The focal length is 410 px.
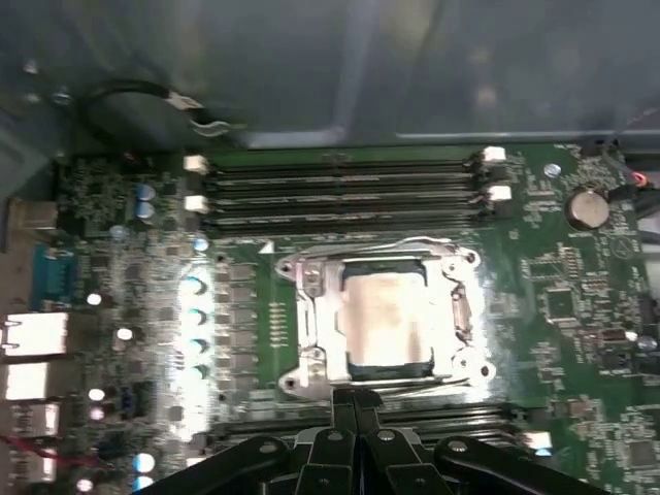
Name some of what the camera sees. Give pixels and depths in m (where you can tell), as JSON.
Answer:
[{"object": "cpu cover", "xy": [311, 310], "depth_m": 0.196}, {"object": "round coin battery", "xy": [588, 206], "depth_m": 0.213}, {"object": "thin wire lever", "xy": [411, 239]}]

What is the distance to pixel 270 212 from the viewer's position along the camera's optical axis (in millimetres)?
207

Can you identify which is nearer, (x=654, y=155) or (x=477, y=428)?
(x=477, y=428)

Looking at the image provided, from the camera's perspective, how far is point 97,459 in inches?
6.95

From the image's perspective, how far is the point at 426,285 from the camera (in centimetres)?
20.0

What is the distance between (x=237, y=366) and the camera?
0.620 feet

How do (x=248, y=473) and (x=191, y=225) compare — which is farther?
(x=191, y=225)

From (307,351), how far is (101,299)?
0.10 meters

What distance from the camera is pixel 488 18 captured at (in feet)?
0.44

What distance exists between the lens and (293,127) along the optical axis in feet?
0.67

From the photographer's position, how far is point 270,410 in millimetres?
191

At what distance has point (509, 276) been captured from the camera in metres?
0.21

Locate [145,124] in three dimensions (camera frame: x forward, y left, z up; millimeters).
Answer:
(185, 83, 58)

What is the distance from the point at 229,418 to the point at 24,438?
0.08m

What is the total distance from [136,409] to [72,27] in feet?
0.51

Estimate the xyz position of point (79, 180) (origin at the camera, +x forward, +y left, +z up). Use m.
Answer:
(0.206, 0.126, 0.036)

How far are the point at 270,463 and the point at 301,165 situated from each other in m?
0.15

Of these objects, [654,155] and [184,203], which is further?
[654,155]
